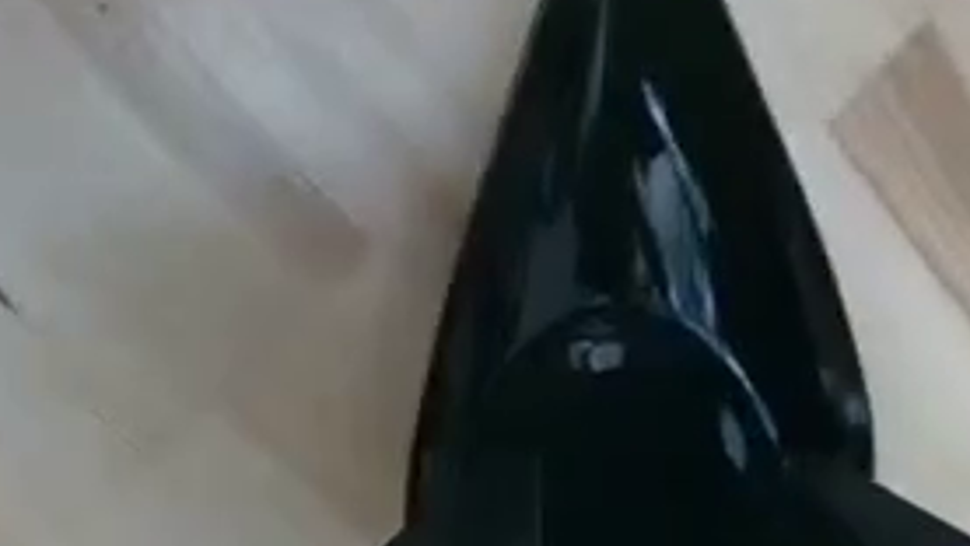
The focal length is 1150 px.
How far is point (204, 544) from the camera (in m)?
0.12
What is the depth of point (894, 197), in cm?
13.7
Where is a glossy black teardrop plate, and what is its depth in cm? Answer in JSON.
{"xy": [642, 362], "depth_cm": 11.1}
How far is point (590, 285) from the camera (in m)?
0.11
